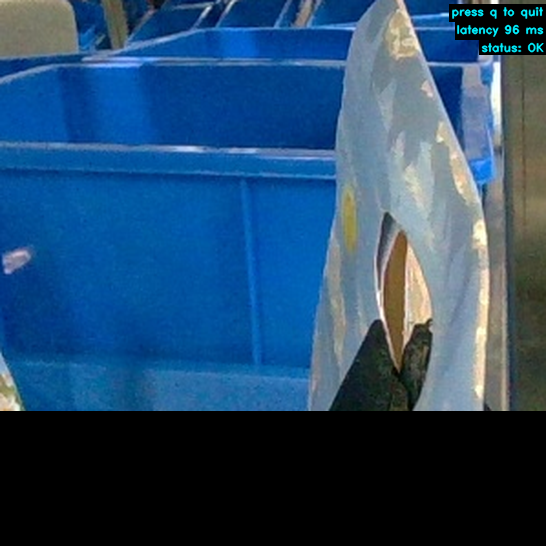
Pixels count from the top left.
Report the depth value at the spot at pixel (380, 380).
81 mm
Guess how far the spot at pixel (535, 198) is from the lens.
264 mm
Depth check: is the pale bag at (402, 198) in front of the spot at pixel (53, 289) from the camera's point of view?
Yes
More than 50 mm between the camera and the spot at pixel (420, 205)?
Yes
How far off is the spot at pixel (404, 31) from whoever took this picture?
111 mm
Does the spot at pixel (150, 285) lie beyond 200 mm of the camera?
Yes
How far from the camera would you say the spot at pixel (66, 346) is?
529 mm
